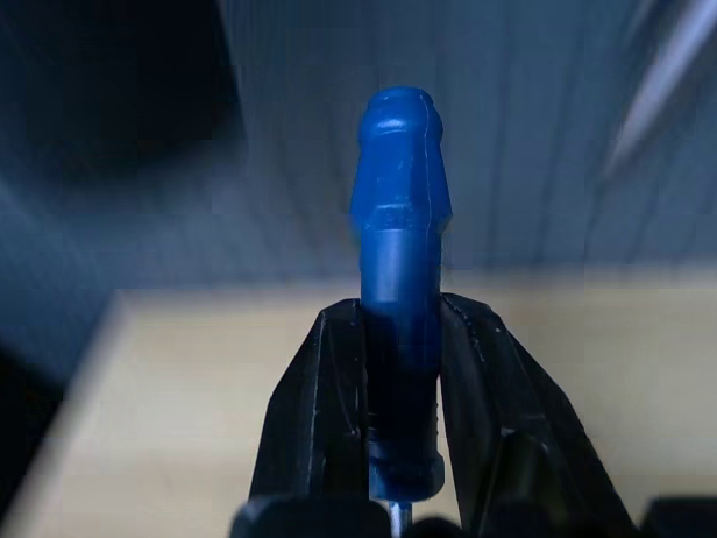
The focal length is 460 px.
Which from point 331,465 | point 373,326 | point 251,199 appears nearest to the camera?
point 331,465

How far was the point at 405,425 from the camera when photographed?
0.301 ft

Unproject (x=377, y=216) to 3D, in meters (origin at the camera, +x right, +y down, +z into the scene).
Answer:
(0.004, -0.011, 0.094)

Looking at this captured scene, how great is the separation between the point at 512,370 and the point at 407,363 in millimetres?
23

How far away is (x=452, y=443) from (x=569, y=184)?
0.215 meters

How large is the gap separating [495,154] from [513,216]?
0.150 feet

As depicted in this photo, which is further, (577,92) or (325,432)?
(577,92)

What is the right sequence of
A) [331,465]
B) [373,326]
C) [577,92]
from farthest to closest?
1. [577,92]
2. [373,326]
3. [331,465]

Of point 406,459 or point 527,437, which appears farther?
point 406,459

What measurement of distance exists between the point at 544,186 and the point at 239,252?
0.656 feet

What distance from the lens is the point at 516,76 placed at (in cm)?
21.4

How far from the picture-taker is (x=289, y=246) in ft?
1.011

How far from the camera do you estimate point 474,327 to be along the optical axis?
83 mm

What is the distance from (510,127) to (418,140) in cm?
15.3

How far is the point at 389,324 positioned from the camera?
0.090 meters

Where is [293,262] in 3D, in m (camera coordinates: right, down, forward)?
(-0.045, -0.004, 0.318)

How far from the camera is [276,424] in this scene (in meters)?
0.066

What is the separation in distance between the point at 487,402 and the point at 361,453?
20mm

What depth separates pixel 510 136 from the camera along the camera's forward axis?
0.236 metres

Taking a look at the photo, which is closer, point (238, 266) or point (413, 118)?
point (413, 118)

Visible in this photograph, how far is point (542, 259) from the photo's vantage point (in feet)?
0.965

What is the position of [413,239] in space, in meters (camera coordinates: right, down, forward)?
(0.011, -0.006, 0.092)

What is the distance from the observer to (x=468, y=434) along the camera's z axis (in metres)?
0.071
